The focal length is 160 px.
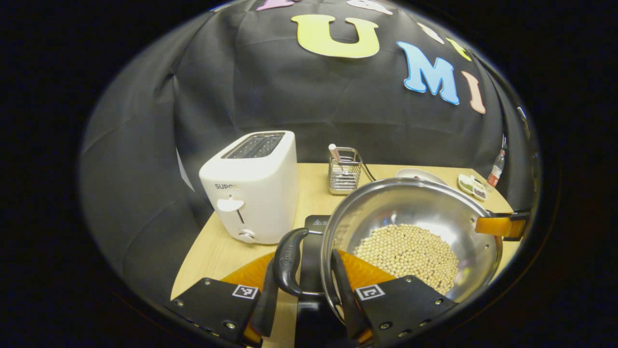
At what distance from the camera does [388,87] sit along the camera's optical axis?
0.437 metres

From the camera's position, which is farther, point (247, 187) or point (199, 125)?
point (199, 125)

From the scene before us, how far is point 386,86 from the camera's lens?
43.8cm

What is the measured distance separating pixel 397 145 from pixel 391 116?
14.6 centimetres

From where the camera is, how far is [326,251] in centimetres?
13.3

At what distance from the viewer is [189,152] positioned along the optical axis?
20.94 inches

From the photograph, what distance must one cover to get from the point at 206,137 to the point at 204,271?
1.827ft

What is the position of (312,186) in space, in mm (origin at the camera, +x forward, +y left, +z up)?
(459, -8, -31)

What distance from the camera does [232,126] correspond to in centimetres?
51.4

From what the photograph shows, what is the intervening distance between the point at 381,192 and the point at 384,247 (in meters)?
0.101

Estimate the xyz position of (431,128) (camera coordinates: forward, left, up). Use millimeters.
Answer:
(516, -569, 258)

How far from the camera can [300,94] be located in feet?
1.521

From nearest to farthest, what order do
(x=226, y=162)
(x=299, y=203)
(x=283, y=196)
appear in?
(x=226, y=162) → (x=283, y=196) → (x=299, y=203)

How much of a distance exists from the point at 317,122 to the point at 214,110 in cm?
41.0

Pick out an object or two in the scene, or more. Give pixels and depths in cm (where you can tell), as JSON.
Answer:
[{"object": "black side handle", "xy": [288, 261], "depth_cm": 11.0}, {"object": "pot", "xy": [410, 232], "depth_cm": 21.7}, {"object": "black induction cooktop", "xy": [316, 224], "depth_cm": 26.1}, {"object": "wire utensil holder", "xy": [344, 171]}, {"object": "white toaster", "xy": [253, 185], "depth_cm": 18.0}]

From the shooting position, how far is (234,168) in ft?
0.608

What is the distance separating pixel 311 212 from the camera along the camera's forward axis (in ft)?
1.176

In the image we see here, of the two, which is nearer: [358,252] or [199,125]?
[358,252]
